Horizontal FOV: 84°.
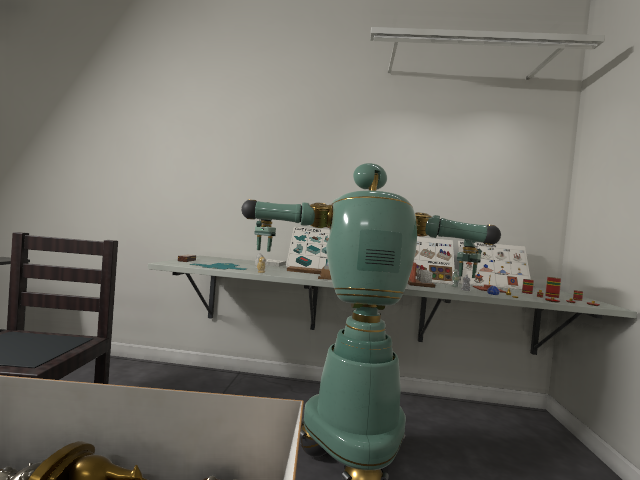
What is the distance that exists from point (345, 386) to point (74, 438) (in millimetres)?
1190

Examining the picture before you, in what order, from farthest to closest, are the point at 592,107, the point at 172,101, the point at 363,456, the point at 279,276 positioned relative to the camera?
the point at 172,101
the point at 592,107
the point at 279,276
the point at 363,456

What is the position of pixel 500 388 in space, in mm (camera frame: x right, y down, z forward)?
(1214, 999, 2401)

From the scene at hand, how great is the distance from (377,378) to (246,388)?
3.870 feet

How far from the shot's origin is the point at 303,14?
2471mm

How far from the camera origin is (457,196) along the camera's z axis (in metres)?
2.404

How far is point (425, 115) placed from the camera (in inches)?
94.94

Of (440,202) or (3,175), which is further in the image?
(3,175)

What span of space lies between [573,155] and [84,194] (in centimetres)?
342.4

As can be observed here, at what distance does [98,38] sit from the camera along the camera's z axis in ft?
8.562

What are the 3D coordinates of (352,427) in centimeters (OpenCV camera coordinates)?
(13.0, 75.1, 142.9)

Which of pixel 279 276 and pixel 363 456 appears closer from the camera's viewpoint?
pixel 363 456

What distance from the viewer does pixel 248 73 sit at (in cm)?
251.5

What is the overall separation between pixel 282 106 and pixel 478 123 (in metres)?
1.335

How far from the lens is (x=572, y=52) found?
2.319 meters

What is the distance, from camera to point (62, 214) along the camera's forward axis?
266.6 cm

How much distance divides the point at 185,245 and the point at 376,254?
65.42 inches

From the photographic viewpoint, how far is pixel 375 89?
2.438 m

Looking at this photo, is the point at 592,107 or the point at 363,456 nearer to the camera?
the point at 363,456

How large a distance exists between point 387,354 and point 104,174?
7.831 ft

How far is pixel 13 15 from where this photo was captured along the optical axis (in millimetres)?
2666

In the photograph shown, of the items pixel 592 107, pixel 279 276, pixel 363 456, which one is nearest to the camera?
pixel 363 456

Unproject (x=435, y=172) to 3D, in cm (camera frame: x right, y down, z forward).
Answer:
(78.1, -45.7, 241.4)
